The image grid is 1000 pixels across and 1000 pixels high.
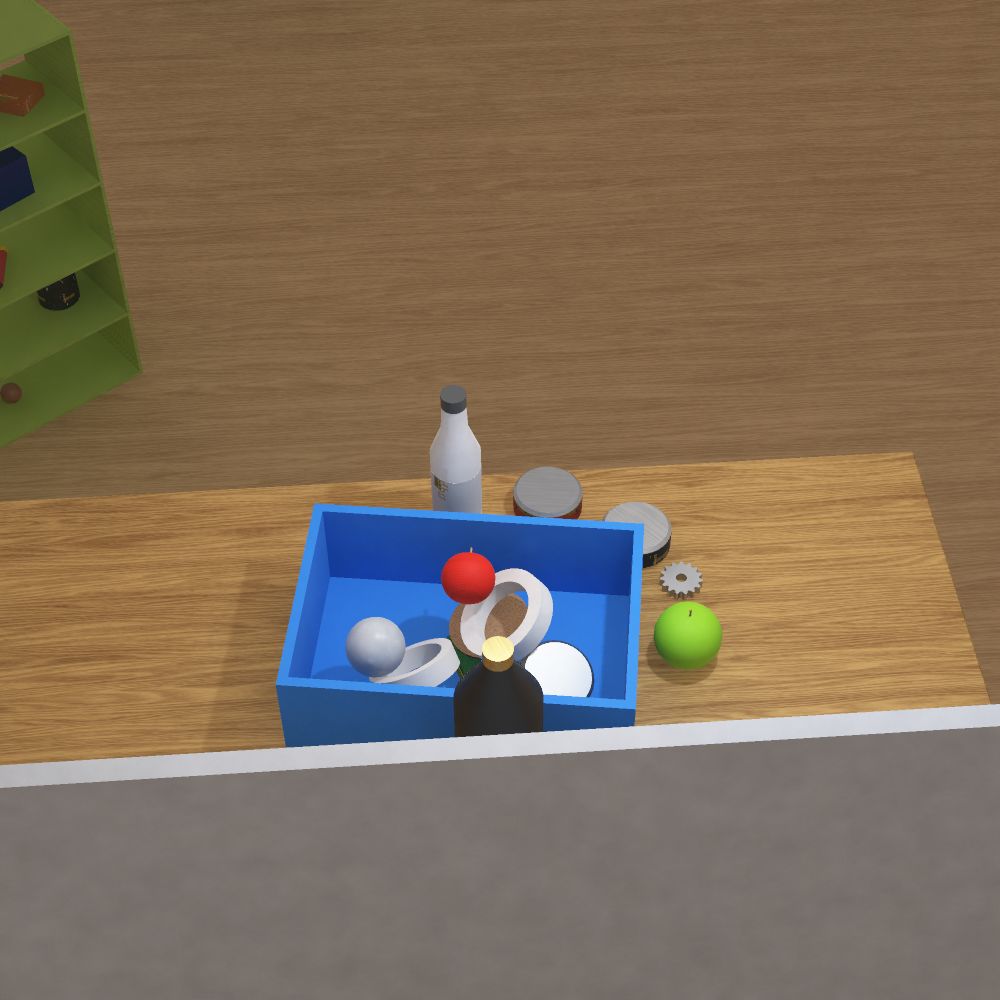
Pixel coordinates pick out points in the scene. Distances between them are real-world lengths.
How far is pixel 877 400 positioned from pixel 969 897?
2.223 metres

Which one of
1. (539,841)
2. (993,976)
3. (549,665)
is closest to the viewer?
(539,841)

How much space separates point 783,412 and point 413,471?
760 millimetres

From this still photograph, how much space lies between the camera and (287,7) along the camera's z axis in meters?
4.650

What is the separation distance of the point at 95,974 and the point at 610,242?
2725mm

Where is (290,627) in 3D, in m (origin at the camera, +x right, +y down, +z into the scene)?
(-0.227, 0.138, 1.954)

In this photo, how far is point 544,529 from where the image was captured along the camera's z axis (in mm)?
2057

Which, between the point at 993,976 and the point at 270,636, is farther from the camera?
the point at 270,636

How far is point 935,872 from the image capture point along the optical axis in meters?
1.501

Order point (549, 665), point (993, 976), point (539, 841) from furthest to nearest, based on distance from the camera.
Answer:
point (549, 665), point (993, 976), point (539, 841)

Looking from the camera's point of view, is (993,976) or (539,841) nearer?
(539,841)

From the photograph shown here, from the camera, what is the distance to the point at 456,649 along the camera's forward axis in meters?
2.043

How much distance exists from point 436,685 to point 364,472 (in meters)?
1.599

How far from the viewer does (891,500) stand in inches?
88.04

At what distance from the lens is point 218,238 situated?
13.194 feet

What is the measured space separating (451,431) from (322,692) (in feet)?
1.143

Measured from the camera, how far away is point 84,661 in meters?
2.075

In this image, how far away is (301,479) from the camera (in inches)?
138.68

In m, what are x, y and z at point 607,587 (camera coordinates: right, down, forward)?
(0.127, 0.103, 2.124)

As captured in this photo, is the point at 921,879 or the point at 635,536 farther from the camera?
the point at 635,536

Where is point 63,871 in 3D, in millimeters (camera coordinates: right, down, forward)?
(-341, 290, 1406)

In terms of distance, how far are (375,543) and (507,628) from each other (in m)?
0.190

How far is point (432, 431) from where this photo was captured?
142.09 inches
